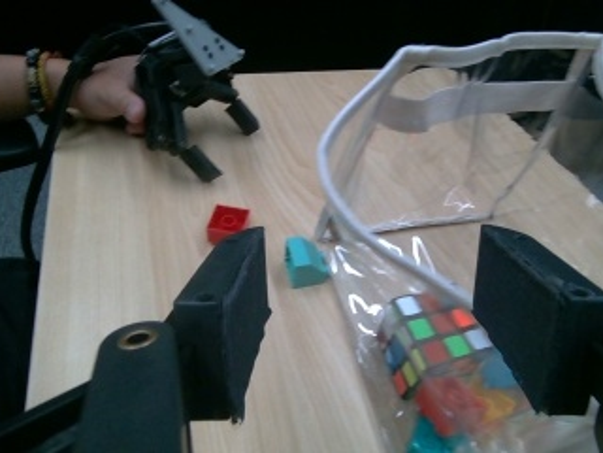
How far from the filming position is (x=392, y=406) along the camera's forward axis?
0.960ft

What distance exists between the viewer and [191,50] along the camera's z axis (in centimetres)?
36.7

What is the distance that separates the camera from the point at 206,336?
71 millimetres

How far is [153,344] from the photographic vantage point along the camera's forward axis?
66mm

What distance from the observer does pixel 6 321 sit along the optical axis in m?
0.370

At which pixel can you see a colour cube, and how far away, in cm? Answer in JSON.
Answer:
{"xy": [430, 340], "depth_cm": 26.7}

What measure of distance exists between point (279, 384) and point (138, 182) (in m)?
0.252

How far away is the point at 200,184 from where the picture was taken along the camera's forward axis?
17.04 inches

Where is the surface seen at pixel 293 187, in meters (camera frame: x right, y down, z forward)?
(-0.008, -0.041, 0.443)

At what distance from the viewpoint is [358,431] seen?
28.0 cm

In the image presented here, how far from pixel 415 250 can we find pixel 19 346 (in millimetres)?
352

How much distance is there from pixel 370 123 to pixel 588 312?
0.713 feet

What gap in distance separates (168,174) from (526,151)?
355 mm

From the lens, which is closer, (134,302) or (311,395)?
(311,395)

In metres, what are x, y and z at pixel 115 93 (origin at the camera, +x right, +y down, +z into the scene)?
(-0.177, -0.128, 0.410)

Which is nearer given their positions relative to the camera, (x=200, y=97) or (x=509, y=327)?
(x=509, y=327)

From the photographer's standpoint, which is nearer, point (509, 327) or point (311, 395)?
point (509, 327)

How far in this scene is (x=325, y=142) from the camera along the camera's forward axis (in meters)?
0.177
